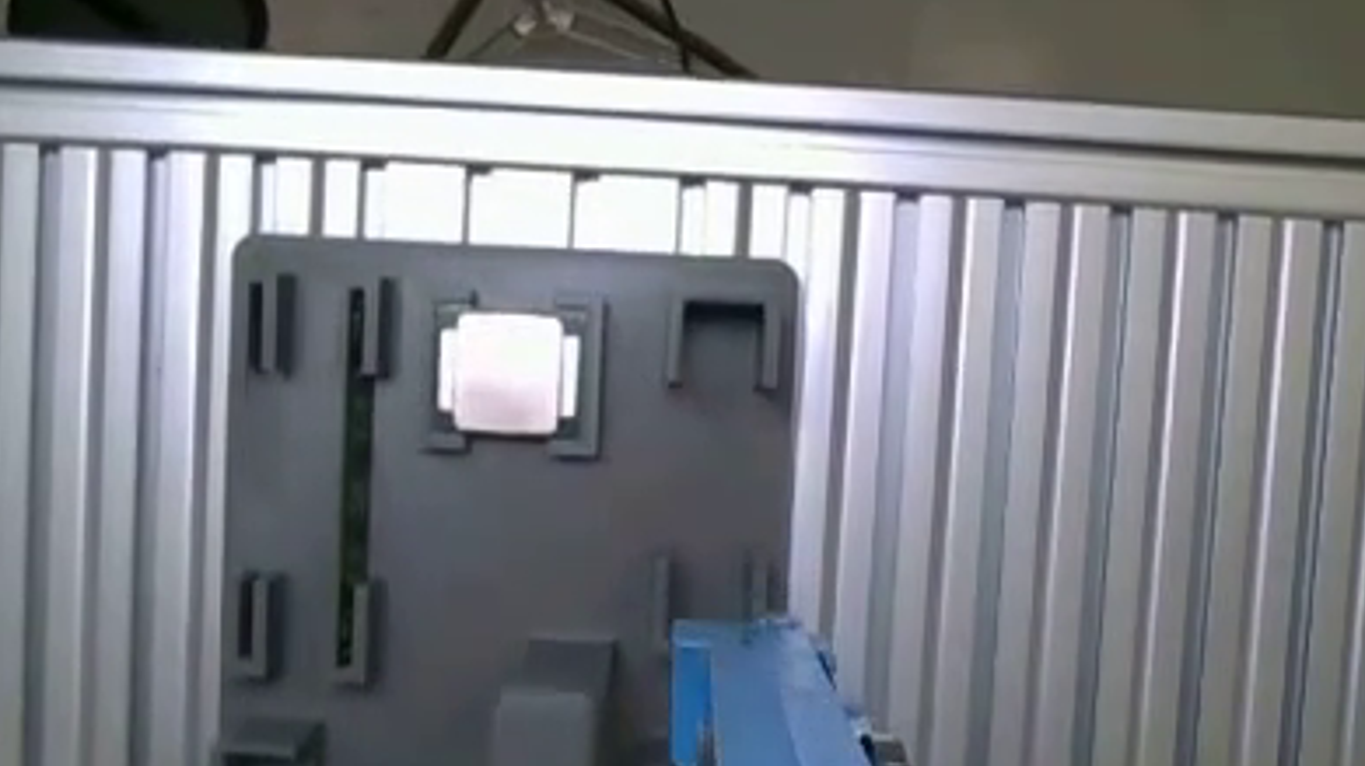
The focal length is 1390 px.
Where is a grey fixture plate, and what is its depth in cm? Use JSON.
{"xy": [512, 550], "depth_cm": 50.7}
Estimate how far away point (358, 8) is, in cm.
129.7
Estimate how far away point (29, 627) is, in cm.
51.1
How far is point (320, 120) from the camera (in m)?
0.51
